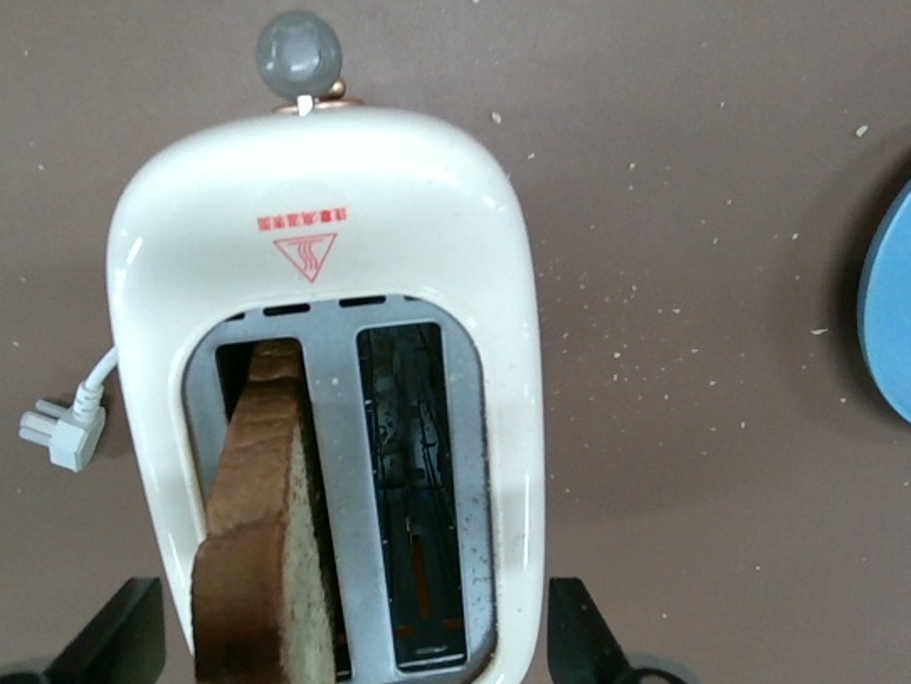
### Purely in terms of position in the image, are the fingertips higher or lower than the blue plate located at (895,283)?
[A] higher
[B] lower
B

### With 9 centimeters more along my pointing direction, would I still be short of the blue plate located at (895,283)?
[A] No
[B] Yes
B

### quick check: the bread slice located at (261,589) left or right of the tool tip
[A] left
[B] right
A

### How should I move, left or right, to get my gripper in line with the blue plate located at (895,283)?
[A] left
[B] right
B

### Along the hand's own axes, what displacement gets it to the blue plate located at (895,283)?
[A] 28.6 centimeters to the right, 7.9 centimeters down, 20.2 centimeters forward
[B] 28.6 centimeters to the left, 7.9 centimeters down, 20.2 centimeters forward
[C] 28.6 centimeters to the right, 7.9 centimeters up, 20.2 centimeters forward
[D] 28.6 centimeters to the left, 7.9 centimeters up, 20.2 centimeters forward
C

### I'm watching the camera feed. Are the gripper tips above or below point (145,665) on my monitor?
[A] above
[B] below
A

